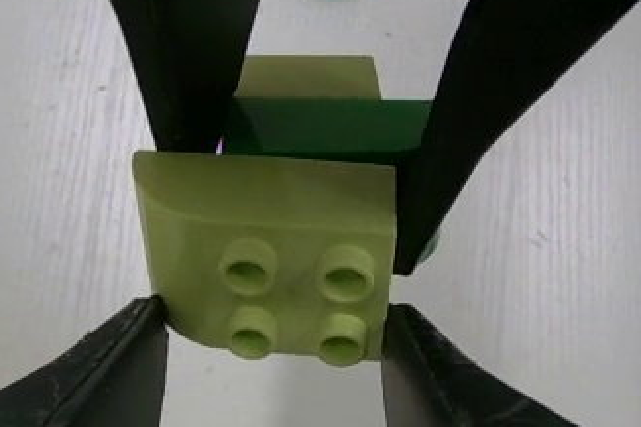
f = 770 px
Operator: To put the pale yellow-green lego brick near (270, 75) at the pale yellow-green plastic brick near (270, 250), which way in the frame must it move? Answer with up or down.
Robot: down
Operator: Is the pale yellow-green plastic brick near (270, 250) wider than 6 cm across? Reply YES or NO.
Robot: NO
